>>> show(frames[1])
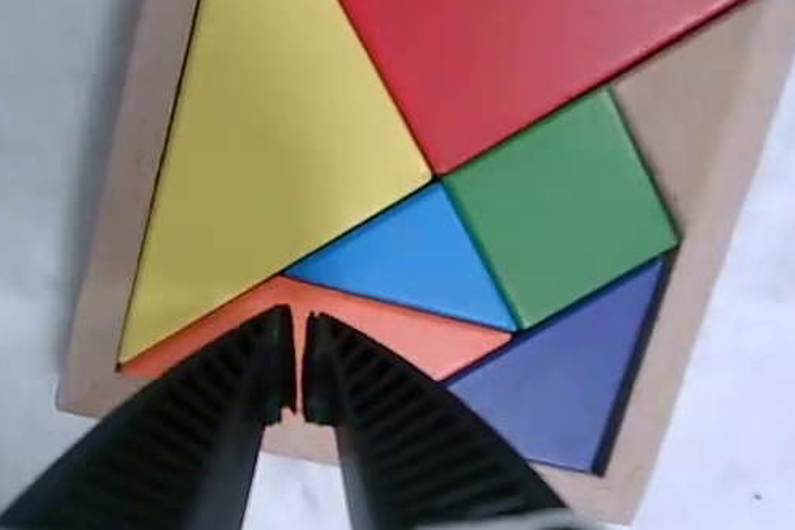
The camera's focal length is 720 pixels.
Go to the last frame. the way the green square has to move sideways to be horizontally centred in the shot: left.
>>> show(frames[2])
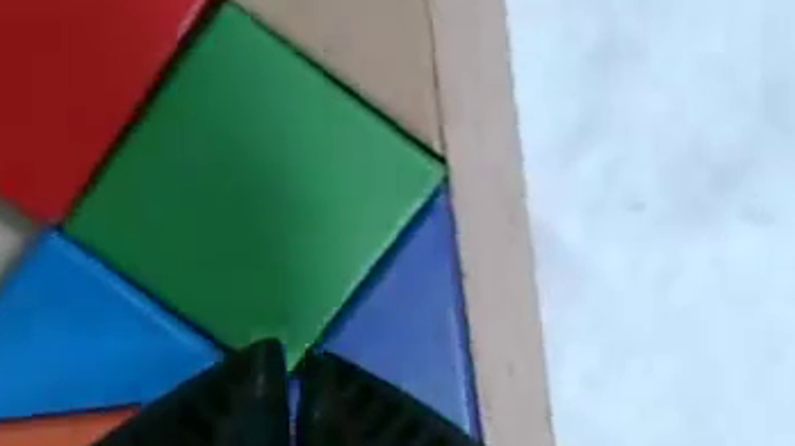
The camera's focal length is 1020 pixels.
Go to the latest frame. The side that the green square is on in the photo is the left.
